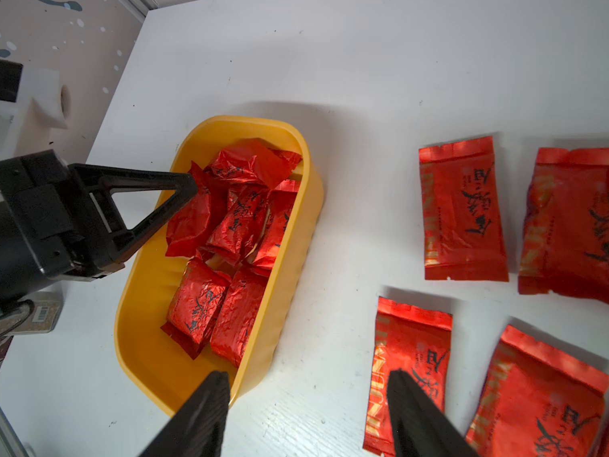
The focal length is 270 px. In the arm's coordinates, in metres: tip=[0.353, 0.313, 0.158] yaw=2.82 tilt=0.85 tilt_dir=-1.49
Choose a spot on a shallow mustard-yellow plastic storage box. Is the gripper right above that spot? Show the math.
Shallow mustard-yellow plastic storage box: at (160, 368)
Spot straight below the gripper: (374, 350)
Error right in the image ≈ -0.189 m
Error up in the image ≈ -0.022 m
Image right, in the arm's axes = (cos(yaw), sin(yaw)) = (cos(2.82), sin(2.82)) = (-0.949, 0.316)
Image up, in the arm's axes = (-sin(yaw), cos(yaw)) = (-0.316, -0.949)
Move = error right * image right + error up * image up = -0.189 * (-0.949, 0.316) + (-0.022) * (-0.316, -0.949) = (0.186, -0.039) m
New position = tip + move = (0.353, 0.313) + (0.186, -0.039) = (0.539, 0.274) m
Distance to move = sqrt(0.186^2 + (-0.039)^2) = 0.190 m
Lined up (within 0.02 m)? 0.190 >= 0.02, so no
